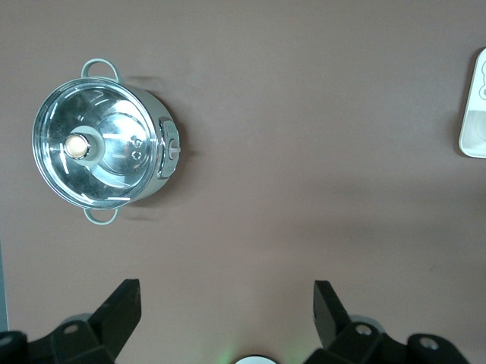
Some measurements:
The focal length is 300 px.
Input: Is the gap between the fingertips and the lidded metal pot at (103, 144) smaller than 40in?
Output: Yes
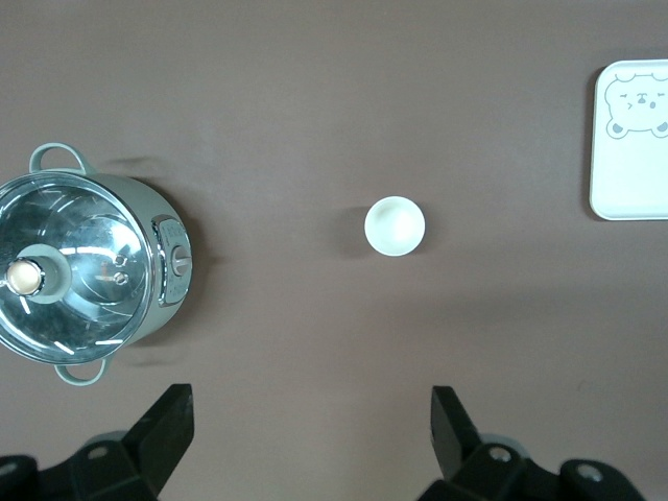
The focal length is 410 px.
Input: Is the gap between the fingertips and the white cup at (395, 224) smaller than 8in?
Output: No
